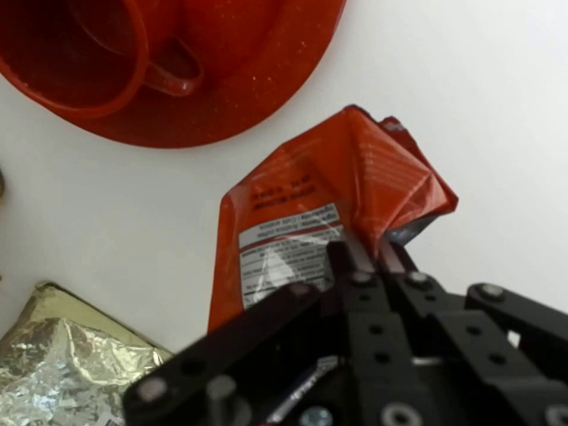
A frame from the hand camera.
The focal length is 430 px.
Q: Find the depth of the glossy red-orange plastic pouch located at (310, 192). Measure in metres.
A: 0.176
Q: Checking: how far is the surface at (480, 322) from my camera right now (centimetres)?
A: 10.2
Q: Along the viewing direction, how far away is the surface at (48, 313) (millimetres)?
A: 434
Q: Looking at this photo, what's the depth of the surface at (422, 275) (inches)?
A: 5.2
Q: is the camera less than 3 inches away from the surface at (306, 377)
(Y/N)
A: N
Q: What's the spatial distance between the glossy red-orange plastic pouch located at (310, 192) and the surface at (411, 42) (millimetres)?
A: 156
